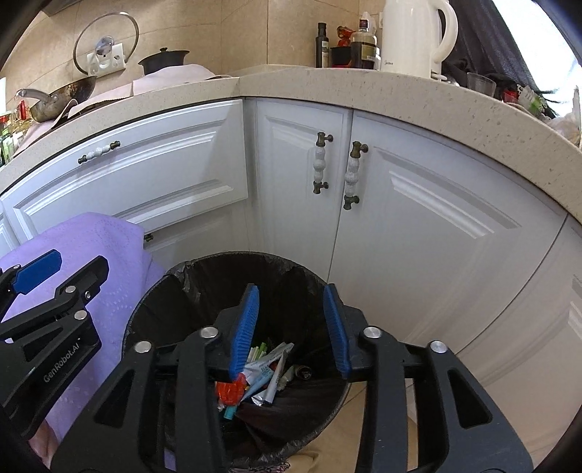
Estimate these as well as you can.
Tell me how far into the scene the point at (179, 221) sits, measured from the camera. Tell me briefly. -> Depth: 59.7 cm.
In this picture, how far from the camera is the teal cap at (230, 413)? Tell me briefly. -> Roughly 25.8 cm.
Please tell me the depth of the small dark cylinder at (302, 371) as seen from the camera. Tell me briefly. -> About 29.4 cm from the camera.
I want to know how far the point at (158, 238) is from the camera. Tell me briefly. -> Its depth is about 62.8 cm.
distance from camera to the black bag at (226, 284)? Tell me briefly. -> 32.3 cm from the camera.
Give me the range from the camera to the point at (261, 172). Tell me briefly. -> 63.5 cm, roughly.
